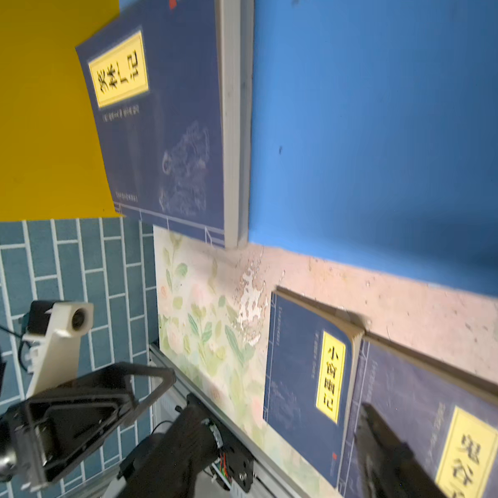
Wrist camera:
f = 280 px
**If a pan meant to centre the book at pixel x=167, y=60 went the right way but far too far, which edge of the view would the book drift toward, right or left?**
Right.

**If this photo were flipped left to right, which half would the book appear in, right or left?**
Right.

